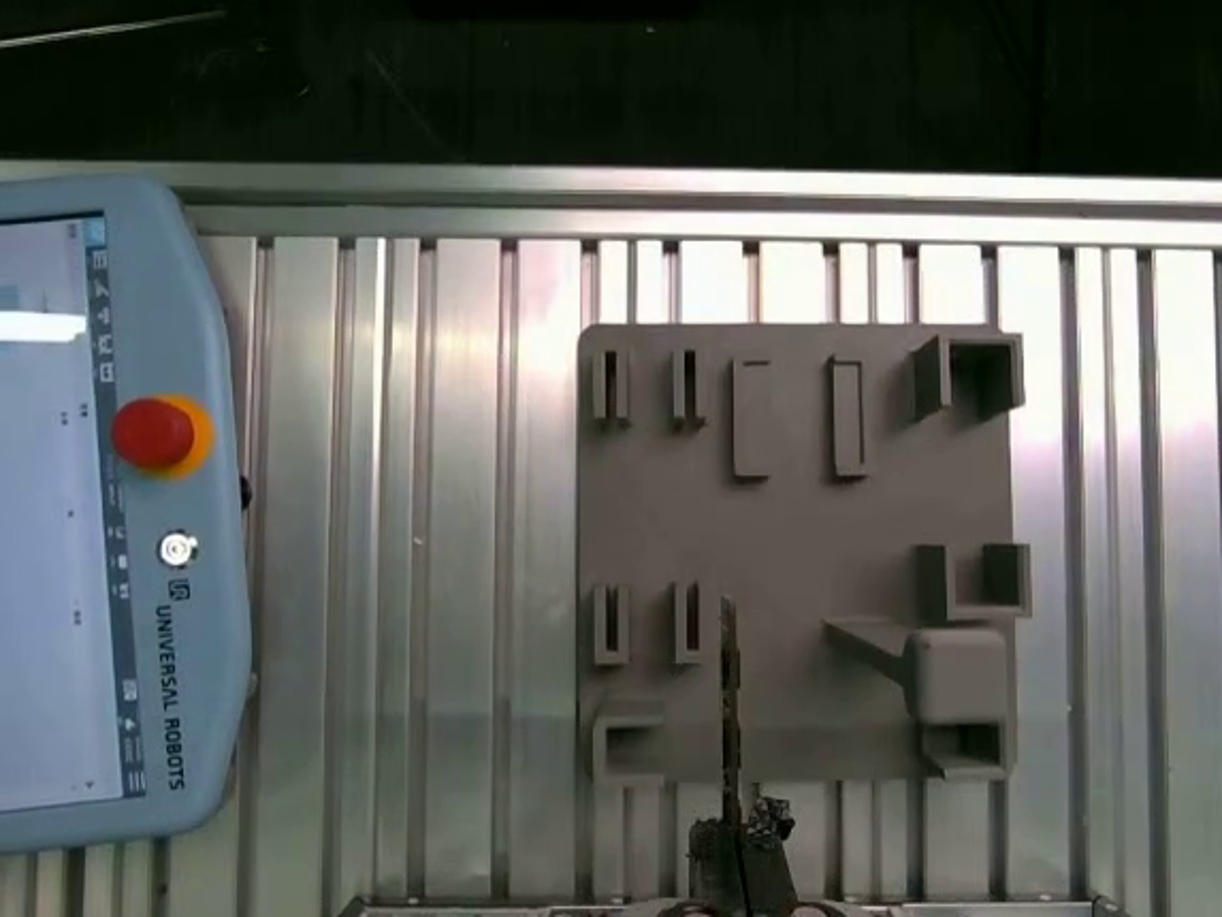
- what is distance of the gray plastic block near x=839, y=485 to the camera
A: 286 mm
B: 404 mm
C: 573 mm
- B
